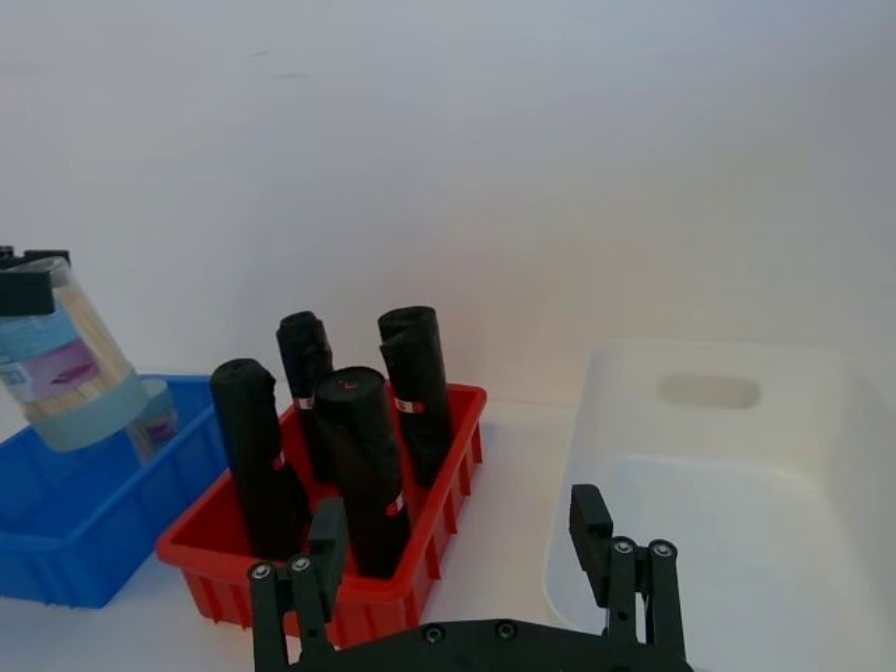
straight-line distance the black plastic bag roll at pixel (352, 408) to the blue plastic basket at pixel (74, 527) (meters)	0.349
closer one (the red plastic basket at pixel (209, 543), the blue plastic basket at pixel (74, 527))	red plastic basket
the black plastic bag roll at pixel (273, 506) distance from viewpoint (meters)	0.402
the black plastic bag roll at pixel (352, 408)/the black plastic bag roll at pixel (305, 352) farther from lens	black plastic bag roll at pixel (305, 352)
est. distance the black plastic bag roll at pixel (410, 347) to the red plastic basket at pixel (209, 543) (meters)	0.204
